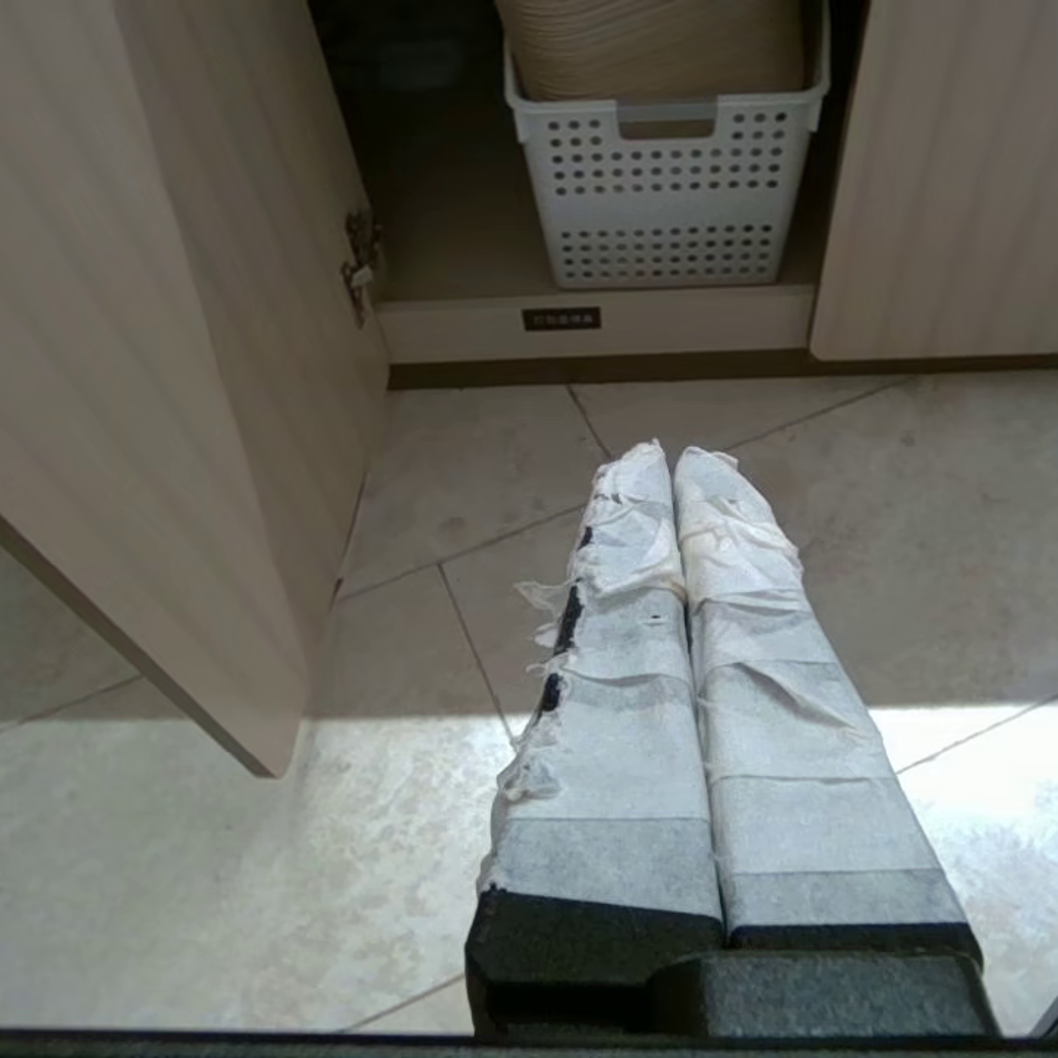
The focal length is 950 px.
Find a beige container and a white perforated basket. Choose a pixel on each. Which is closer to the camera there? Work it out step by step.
Beige container: pixel (606, 49), depth ≈ 72.6 cm
White perforated basket: pixel (664, 207), depth ≈ 83.0 cm
Compare the depths: 72.6 < 83.0
Answer: beige container
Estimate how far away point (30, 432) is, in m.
0.433
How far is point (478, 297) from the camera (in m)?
0.903
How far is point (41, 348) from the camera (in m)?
0.439
